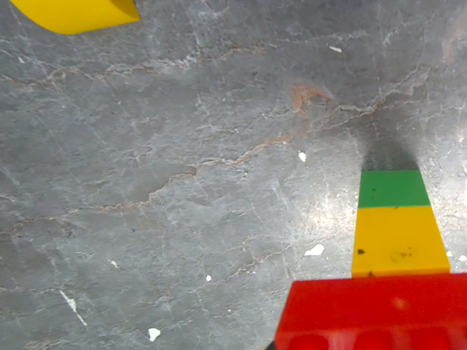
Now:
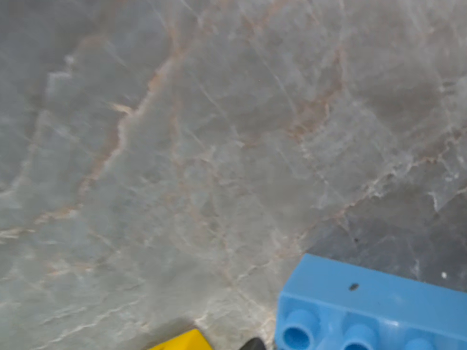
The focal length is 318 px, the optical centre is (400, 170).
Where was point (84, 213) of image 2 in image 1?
out of view
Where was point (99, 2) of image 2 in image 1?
out of view
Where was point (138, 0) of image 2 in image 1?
out of view
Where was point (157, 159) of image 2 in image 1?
out of view
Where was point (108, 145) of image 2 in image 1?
out of view
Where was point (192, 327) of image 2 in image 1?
out of view
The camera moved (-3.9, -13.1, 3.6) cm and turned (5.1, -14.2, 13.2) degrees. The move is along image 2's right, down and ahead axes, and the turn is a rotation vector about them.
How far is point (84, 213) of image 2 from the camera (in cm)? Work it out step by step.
Match in image 1: out of view, so can't triangulate
Depth by eye ~ 10.4 cm
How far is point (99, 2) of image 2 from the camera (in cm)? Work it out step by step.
Match in image 1: out of view, so can't triangulate
Depth by eye ~ 8.5 cm
